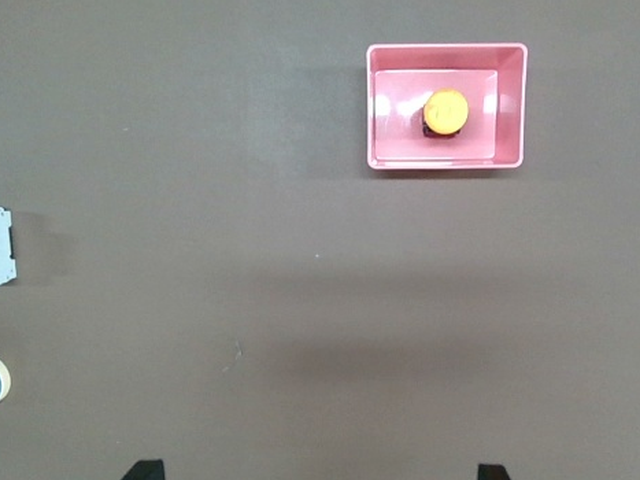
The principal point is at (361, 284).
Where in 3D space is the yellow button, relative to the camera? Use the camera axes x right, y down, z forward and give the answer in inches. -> (3.0, -6.3, 18.5)
